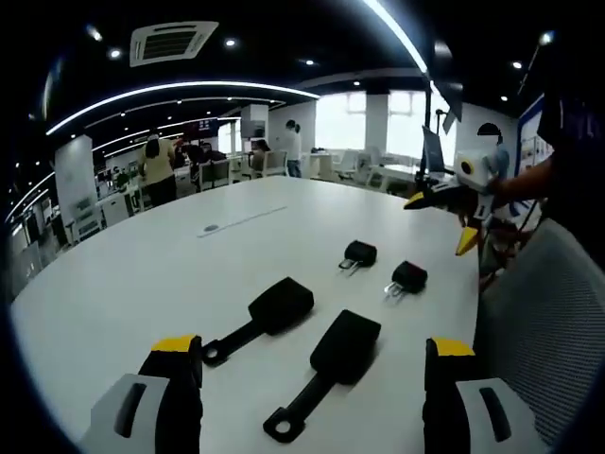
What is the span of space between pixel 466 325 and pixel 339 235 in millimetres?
327

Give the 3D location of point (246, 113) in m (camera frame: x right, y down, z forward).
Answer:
(-1.959, -3.908, 5.010)

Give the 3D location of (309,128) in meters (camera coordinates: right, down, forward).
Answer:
(-0.018, -3.279, 5.136)

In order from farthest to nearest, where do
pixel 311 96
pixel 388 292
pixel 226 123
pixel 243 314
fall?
pixel 226 123 → pixel 311 96 → pixel 388 292 → pixel 243 314

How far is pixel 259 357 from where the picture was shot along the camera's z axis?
0.637 feet

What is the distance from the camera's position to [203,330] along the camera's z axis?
21.8 cm

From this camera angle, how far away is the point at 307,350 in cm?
20.5

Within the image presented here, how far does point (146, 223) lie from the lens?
21.55 inches

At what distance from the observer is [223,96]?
4171mm

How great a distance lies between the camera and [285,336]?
0.730ft

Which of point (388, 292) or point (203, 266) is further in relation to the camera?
point (203, 266)

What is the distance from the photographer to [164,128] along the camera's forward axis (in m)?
4.556

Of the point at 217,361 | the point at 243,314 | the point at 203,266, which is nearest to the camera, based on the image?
the point at 217,361

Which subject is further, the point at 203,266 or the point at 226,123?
the point at 226,123

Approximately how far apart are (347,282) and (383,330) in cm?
10.5

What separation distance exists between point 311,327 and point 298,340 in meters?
0.026

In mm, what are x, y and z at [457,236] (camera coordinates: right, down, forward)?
(411, -13, 453)

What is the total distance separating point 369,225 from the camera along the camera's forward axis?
0.506m

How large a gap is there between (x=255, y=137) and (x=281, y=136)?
872 millimetres

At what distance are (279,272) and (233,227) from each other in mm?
240

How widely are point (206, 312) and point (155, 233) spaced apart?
417 millimetres

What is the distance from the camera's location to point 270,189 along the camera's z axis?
84.6 cm

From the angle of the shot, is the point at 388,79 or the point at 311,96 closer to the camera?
the point at 388,79
